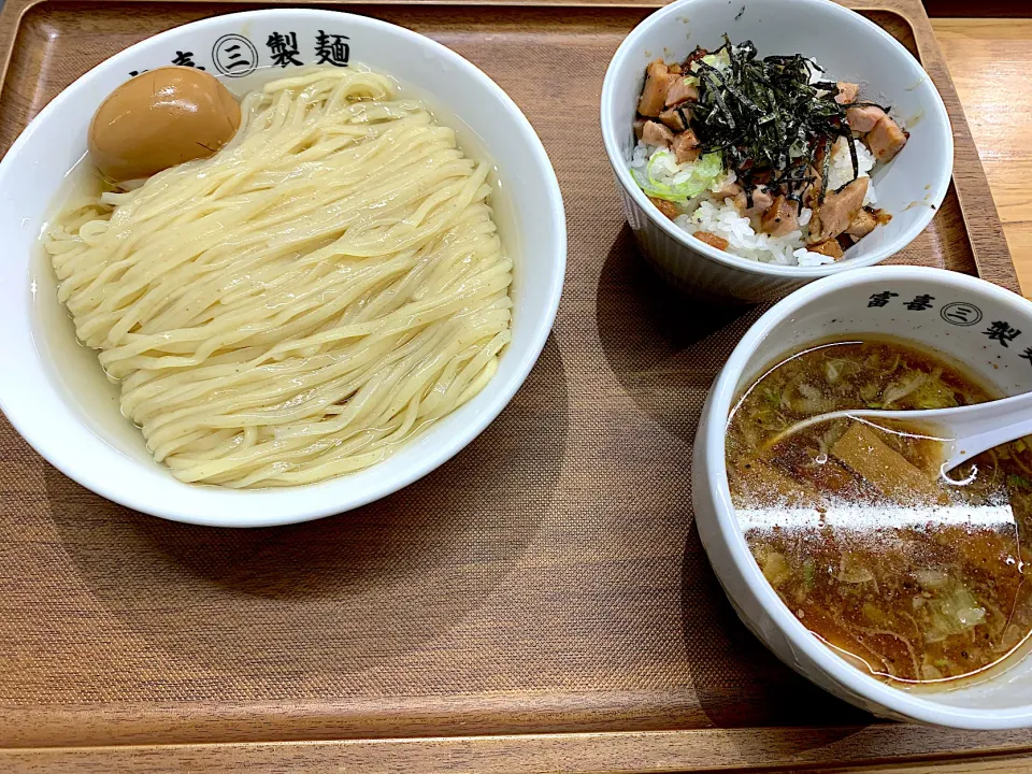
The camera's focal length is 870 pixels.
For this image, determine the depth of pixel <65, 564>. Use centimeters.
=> 29.3 centimetres
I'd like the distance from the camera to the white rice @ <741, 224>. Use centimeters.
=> 31.6 centimetres
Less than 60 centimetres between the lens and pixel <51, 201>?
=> Yes
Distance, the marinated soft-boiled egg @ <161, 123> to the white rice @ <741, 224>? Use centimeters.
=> 20.8 centimetres
